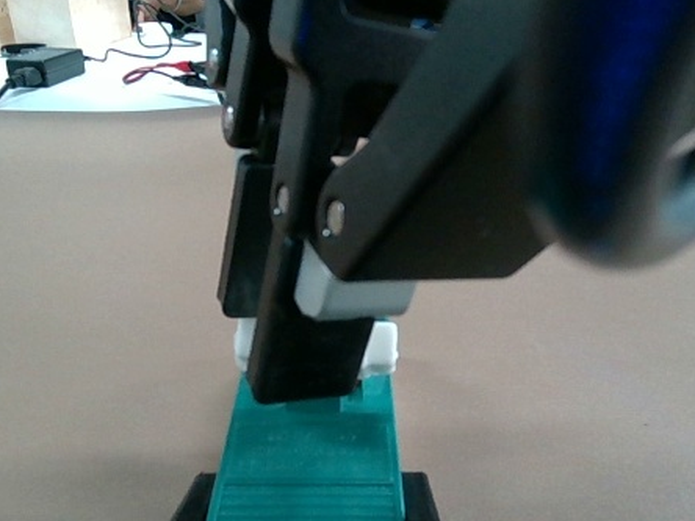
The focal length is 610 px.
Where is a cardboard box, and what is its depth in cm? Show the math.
Position in the image: (69, 13)
Opposite edges: (11, 18), (129, 18)
Apparent span = 129 - 11 = 118 px
Physical span ≈ 18.3 cm
Distance from the camera = focal length × physical span / apparent span = 610 × 18.3 / 118 = 94.6 cm
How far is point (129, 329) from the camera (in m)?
0.24
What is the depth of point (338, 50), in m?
0.10
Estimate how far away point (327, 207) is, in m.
0.10
